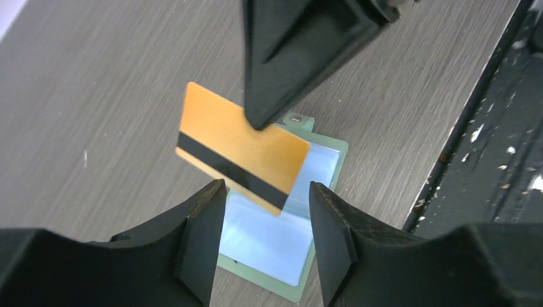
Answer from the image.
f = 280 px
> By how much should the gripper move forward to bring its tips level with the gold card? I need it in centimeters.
2.0cm.
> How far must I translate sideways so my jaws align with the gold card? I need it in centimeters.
Left: 0.7cm.
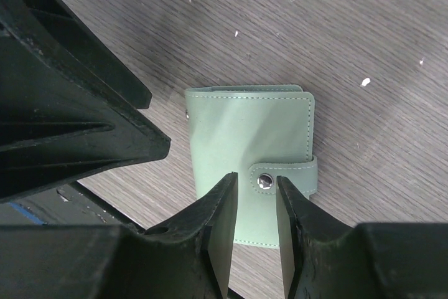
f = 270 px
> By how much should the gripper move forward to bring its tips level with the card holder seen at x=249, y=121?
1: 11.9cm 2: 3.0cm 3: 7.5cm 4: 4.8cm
2
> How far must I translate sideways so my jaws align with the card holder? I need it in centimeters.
Left: 0.3cm.
